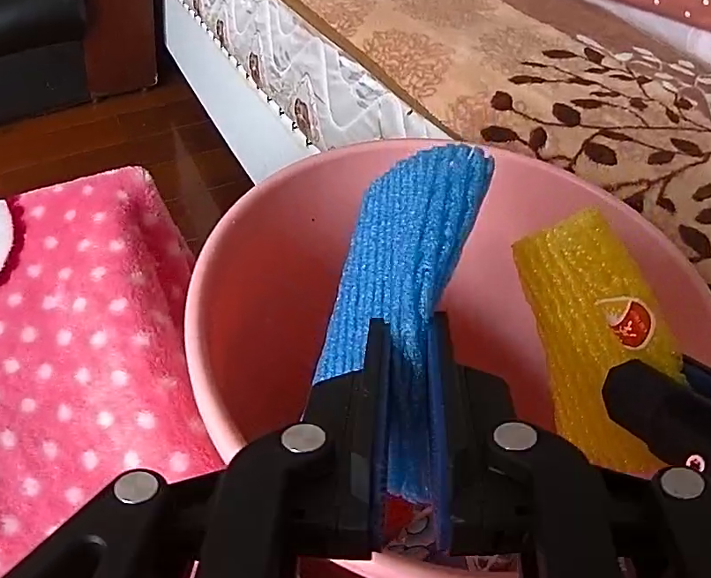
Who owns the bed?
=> Can't tell from the photo
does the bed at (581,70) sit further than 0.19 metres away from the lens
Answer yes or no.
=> yes
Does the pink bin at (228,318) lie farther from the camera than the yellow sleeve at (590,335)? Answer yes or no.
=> yes
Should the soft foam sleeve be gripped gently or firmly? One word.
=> Gently
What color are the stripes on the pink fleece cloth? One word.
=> Dots
